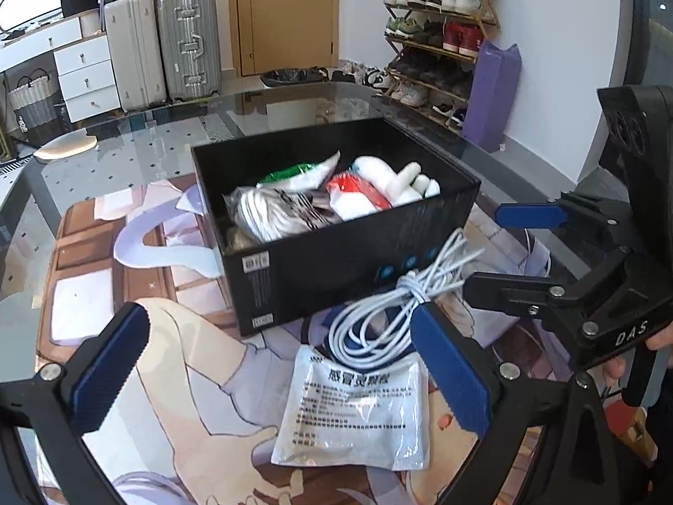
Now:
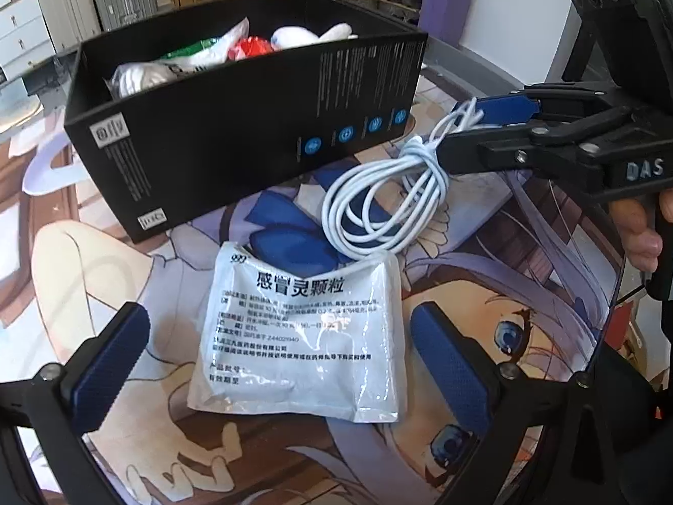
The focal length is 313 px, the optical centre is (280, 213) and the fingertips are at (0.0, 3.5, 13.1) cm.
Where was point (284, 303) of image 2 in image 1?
[347, 391]
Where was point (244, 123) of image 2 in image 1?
[346, 259]
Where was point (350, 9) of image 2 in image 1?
[420, 147]
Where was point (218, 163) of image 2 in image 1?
[318, 285]
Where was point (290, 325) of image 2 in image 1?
[350, 405]
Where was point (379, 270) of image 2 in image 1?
[413, 368]
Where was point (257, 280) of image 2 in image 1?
[329, 375]
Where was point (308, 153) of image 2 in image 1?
[383, 276]
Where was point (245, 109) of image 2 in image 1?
[349, 250]
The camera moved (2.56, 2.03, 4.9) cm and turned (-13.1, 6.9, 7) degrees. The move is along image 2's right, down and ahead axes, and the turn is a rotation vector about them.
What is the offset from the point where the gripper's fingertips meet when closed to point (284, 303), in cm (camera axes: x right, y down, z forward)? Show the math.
Same point in image 1: (347, 391)
Lens distortion: too large to triangulate
Depth by eye: about 11.7 cm
Right of the camera = (x - centre x) * depth / focal length = (284 - 280) * 11.7 / 313 = 0.1 cm
Down from the camera = (y - centre y) * depth / focal length = (303 - 213) * 11.7 / 313 = 3.4 cm
Offset = (right, down, depth) - fingertips = (0.1, 3.4, 11.7) - (0.0, 3.5, 13.1) = (0.1, -0.1, -1.4) cm
Between the fingers? yes
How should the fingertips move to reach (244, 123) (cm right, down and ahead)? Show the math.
Same point in image 1: (346, 259)
Lens distortion: too large to triangulate
Depth by eye: about 12.2 cm
Right of the camera: about -1.5 cm
Down from the camera: about -3.7 cm
Offset = (right, down, depth) - fingertips = (-1.5, -3.7, 12.2) - (0.0, 3.5, 13.1) = (-1.5, -7.2, -0.9) cm
Between the fingers? no
